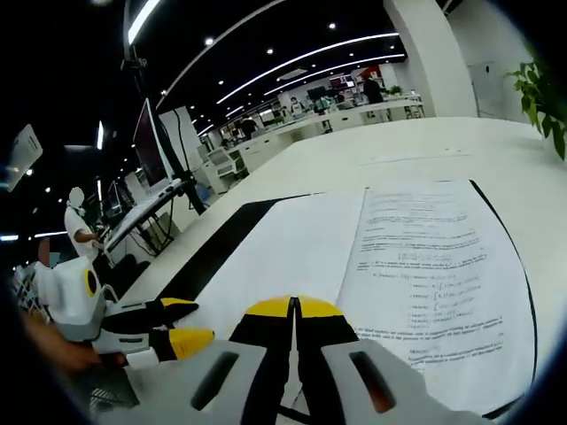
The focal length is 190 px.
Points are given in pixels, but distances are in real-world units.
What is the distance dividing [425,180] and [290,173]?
370 millimetres

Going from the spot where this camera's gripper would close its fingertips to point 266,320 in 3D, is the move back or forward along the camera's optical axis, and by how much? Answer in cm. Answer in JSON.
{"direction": "back", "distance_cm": 4.8}

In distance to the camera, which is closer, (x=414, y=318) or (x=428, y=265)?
(x=414, y=318)

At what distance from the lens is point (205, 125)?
510.8cm

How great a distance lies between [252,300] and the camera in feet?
0.589

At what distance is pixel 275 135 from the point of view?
7.964 ft

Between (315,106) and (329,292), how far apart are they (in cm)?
580.5

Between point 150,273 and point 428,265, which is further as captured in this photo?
point 150,273

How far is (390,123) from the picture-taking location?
73.0 cm

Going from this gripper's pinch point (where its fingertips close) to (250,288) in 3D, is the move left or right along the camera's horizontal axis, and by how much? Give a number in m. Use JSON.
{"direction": "left", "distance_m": 0.049}

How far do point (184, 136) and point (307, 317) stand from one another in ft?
16.807

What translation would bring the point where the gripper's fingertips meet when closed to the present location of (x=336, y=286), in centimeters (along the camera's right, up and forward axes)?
(3.7, 0.0, 3.1)

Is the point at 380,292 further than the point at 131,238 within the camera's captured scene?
No

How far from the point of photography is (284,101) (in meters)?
5.332

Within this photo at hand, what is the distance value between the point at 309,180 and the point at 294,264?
0.266 meters

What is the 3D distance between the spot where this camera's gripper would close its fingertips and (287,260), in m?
0.090

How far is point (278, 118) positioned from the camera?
17.497ft

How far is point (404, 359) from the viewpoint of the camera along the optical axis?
77 mm

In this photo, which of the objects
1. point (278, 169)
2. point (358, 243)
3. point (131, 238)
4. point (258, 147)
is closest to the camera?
point (358, 243)

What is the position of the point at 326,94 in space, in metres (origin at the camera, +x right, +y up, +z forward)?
(1.055, 3.620, 4.566)

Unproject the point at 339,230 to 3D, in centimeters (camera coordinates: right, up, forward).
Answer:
(6.0, -1.6, 22.3)

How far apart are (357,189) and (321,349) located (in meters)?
0.273

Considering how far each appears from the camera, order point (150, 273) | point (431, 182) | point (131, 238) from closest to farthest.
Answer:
1. point (431, 182)
2. point (150, 273)
3. point (131, 238)

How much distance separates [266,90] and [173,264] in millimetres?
6479

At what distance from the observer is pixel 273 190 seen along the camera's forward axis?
456mm

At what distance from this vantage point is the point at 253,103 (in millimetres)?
5293

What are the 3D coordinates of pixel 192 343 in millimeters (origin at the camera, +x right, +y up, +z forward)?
(-90, -117, 126)
